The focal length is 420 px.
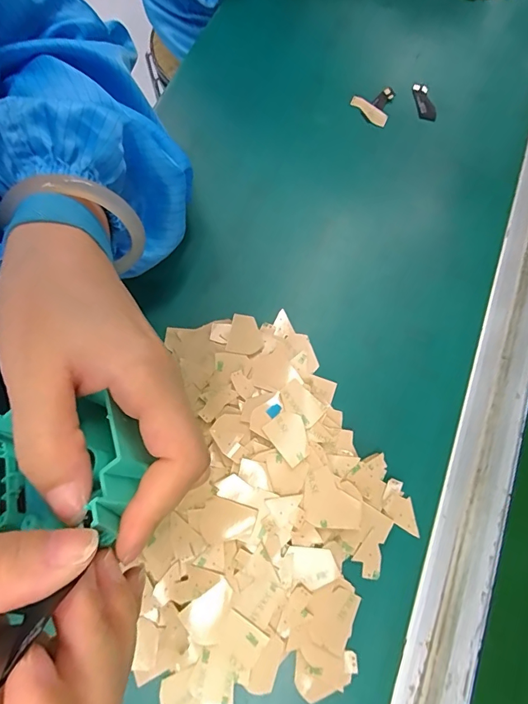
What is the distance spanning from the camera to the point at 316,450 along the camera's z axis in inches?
9.98

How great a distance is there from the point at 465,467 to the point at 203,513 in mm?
159

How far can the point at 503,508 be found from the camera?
255 millimetres

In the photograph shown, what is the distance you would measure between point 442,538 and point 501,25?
0.443 m

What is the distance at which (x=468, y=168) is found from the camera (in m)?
0.356

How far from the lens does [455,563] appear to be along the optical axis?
245 millimetres

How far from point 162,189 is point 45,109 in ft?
0.223

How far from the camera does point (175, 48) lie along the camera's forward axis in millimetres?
557

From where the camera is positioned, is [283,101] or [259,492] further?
[283,101]

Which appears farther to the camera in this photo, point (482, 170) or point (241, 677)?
point (482, 170)

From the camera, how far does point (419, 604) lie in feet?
0.791

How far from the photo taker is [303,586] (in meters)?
0.236

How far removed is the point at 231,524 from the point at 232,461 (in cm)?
3.3

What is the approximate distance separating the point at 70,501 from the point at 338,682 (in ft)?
0.593

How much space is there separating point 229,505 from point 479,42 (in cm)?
45.4

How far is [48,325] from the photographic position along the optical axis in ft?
0.499

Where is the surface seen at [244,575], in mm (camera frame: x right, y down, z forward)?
(-10, 120, 237)

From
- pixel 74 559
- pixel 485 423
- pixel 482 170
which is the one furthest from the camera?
pixel 482 170

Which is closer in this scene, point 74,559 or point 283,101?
point 74,559

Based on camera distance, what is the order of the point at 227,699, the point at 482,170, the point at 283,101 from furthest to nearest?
the point at 283,101, the point at 482,170, the point at 227,699

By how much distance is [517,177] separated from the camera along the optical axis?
0.316 metres

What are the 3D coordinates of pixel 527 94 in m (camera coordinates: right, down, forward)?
(0.230, -0.225, 0.344)

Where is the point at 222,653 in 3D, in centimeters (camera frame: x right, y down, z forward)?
(-2.2, 15.8, 23.3)
